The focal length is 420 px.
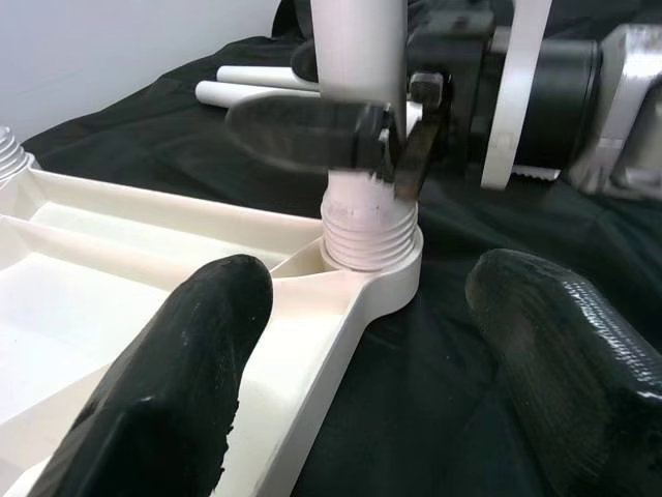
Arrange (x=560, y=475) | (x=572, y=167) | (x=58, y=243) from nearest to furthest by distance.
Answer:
(x=560, y=475), (x=572, y=167), (x=58, y=243)

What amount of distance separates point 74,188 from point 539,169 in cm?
32.8

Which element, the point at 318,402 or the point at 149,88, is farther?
the point at 149,88

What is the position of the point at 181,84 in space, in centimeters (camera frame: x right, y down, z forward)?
(-21.4, -22.2, 58.1)

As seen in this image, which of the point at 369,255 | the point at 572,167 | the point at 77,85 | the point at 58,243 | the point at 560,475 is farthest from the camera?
the point at 77,85

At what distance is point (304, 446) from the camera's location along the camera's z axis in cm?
18.4

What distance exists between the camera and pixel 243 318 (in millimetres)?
82

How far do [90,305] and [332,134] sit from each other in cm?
21.6

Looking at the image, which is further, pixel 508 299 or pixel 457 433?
pixel 457 433

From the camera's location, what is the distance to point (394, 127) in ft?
0.492

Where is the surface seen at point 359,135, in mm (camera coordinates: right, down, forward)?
(8, -36, 140)

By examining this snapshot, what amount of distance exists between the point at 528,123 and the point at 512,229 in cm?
17.2

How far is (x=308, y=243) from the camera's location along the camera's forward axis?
0.256 meters

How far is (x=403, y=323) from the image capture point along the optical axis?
249mm

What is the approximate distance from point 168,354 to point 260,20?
80.7cm

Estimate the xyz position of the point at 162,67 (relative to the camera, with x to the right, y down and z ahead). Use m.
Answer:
(-0.252, -0.257, 0.609)

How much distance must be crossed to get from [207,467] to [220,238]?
0.231 m

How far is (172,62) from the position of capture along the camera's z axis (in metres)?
0.620

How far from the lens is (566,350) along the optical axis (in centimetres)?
6.6

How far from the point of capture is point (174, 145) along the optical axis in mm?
438

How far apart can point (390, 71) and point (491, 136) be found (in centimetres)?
4.4

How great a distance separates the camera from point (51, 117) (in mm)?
503

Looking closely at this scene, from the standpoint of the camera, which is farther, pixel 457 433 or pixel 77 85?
pixel 77 85
